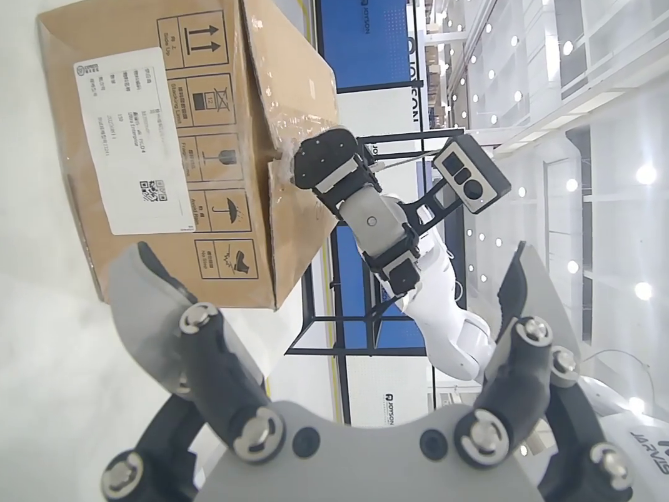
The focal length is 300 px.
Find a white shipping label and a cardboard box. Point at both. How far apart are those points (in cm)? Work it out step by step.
White shipping label: pixel (128, 115), depth ≈ 20.2 cm
Cardboard box: pixel (186, 92), depth ≈ 19.5 cm
Gap across the image ≈ 4.9 cm
Depth gap = 20.2 - 19.5 = 0.7 cm
Total distance = √(gap across the image² + depth gap²) = √(4.9² + 0.7²) = 4.9 cm
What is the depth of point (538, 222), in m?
5.208
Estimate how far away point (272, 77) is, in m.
0.211
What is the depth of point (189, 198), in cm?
21.6
